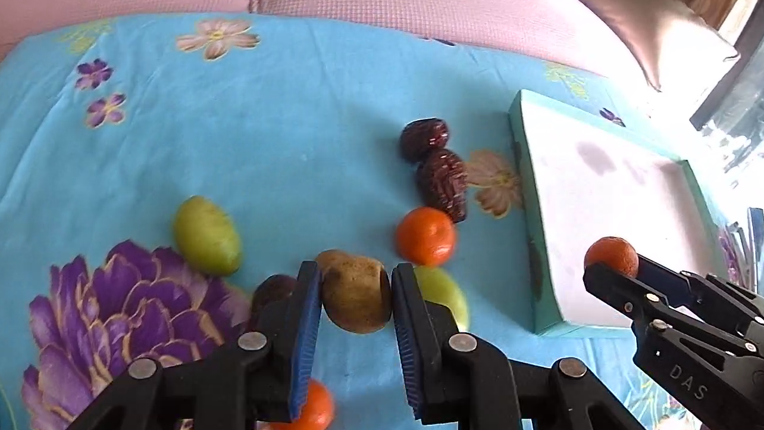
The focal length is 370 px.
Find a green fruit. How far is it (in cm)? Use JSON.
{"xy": [205, 236], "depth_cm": 19.1}
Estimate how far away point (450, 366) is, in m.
0.070
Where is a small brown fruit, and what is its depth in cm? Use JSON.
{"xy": [354, 290], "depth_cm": 10.9}
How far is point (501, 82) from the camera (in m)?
0.379
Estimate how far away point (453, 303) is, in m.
0.188
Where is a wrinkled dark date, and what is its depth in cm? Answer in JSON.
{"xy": [440, 177], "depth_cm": 25.3}
